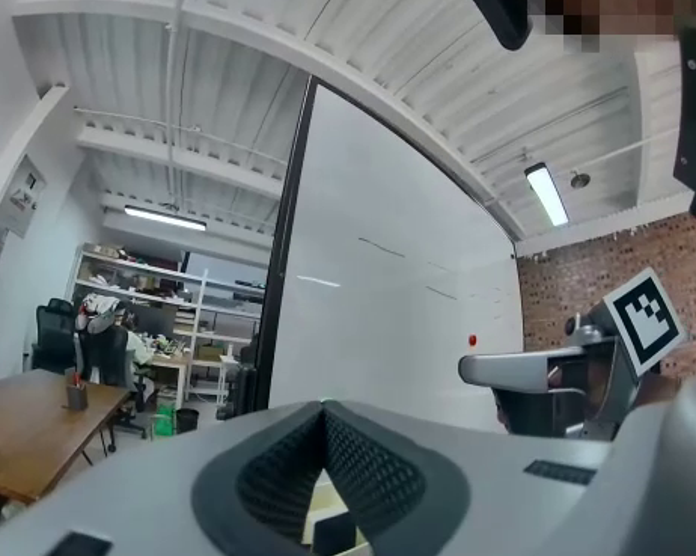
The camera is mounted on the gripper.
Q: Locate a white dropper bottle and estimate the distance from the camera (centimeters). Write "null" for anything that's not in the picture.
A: null
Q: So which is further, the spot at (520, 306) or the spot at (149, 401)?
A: The spot at (149, 401)
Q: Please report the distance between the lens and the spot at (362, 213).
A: 43.4 centimetres
